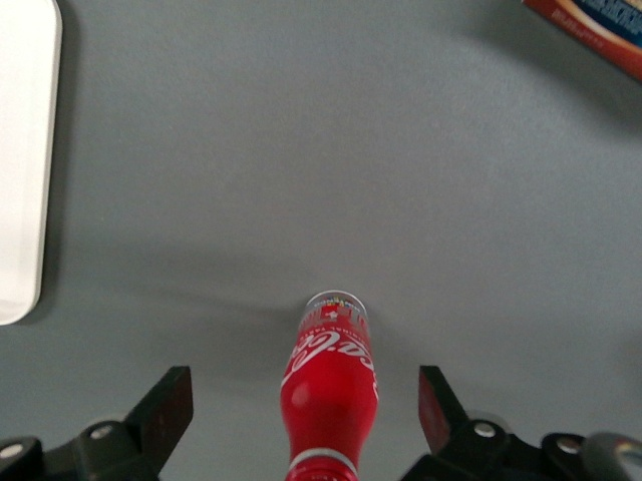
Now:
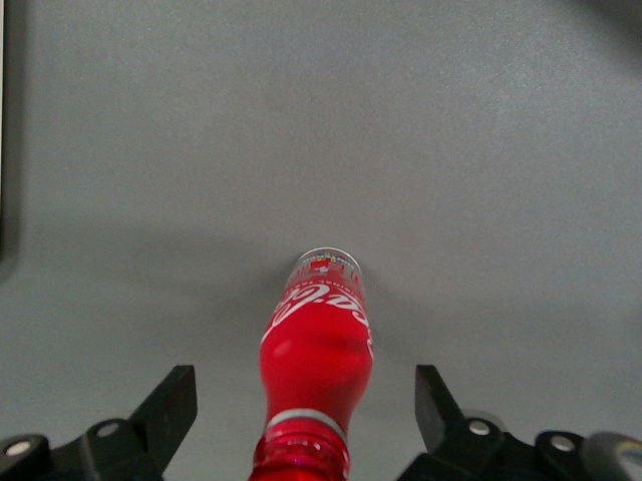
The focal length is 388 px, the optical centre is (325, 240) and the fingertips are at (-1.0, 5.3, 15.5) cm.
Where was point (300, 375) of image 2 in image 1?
[317, 417]
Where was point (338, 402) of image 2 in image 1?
[349, 440]
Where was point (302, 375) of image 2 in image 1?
[319, 418]
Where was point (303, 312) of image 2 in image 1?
[318, 360]
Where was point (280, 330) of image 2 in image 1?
[299, 376]
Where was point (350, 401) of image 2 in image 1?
[359, 438]
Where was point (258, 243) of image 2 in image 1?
[273, 285]
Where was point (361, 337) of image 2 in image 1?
[368, 381]
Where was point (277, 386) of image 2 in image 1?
[298, 428]
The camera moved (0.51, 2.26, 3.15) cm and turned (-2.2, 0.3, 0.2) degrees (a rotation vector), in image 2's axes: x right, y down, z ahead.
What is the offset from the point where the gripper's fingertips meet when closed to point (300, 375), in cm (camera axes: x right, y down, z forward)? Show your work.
Same point in image 1: (317, 417)
Lens distortion: small, but the point shifts too little to triangulate reliably
Depth by eye ≈ 14.4 cm
Right of the camera = (x - centre x) * depth / focal length = (300 - 325) * 14.4 / 388 = -0.9 cm
Down from the camera = (y - centre y) * depth / focal length = (375 - 240) * 14.4 / 388 = 5.0 cm
From the fingertips = (right, down, depth) - fingertips = (-0.9, 5.0, 14.4) - (-1.0, 5.3, 15.5) = (0.1, -0.3, -1.1) cm
Would the fingertips close on that exact spot? yes
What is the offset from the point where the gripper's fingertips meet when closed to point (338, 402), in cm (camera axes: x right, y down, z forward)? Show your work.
Same point in image 1: (349, 440)
Lens distortion: small, but the point shifts too little to triangulate reliably
Depth by eye ≈ 13.7 cm
Right of the camera = (x - centre x) * depth / focal length = (338 - 325) * 13.7 / 388 = 0.5 cm
Down from the camera = (y - centre y) * depth / focal length = (402 - 240) * 13.7 / 388 = 5.7 cm
From the fingertips = (right, down, depth) - fingertips = (0.5, 5.7, 13.7) - (-1.0, 5.3, 15.5) = (1.5, 0.4, -1.8) cm
Would the fingertips close on that exact spot? yes
